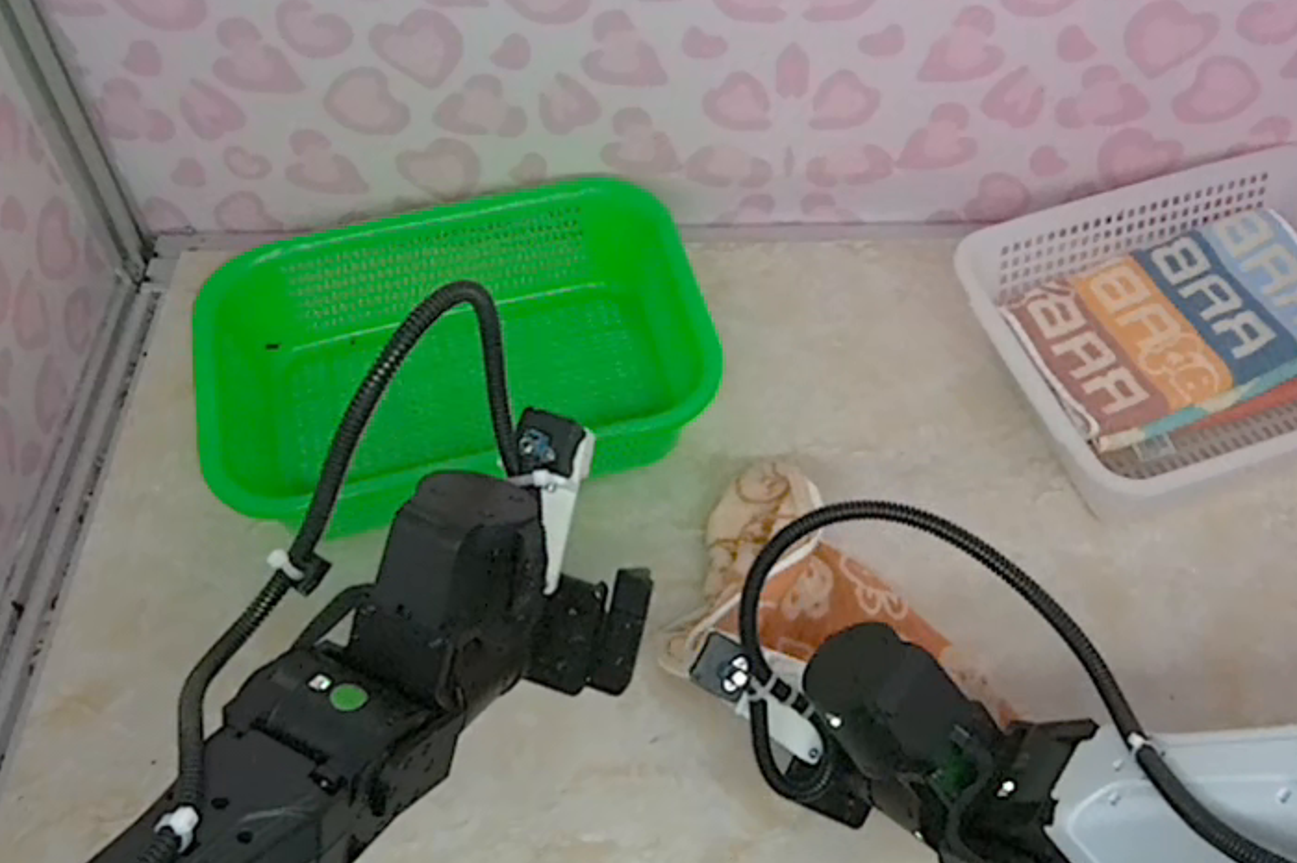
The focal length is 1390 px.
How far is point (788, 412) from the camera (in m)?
1.11
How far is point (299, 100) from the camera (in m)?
1.16
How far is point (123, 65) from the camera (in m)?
1.13
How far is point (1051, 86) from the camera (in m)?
1.15
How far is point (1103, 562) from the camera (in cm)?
102.0
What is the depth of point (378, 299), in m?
1.14
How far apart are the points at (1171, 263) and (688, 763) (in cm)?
55.5
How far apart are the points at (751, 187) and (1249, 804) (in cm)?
77.7
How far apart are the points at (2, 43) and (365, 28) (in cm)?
27.2
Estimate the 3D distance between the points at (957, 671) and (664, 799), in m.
0.21
